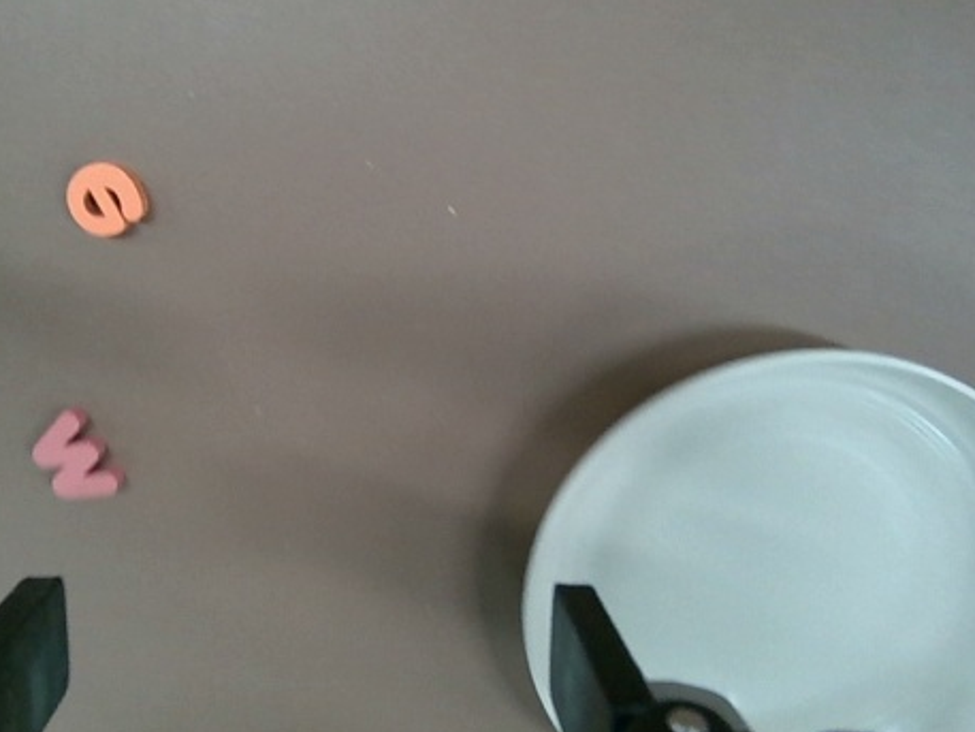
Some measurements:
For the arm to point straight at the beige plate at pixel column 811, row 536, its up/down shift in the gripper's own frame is 5 cm down.
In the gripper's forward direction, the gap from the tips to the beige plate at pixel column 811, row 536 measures 15 cm.
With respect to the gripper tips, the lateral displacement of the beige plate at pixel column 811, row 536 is 18 cm right.
